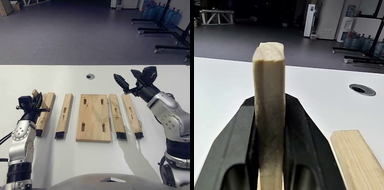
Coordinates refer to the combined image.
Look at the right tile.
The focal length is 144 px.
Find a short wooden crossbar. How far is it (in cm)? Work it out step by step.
Location: (269, 85)
Endpoints: (255, 116), (285, 115)
Size in the image = sqrt((285 - 255)^2 + (116 - 115)^2) = 30 px
Actual size ≈ 1.3 cm
Depth = focal length * actual size / size in the image = 144 * 1.3 / 30 = 6.2 cm
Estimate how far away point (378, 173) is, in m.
0.13
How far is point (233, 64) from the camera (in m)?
0.35
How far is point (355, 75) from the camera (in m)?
0.35
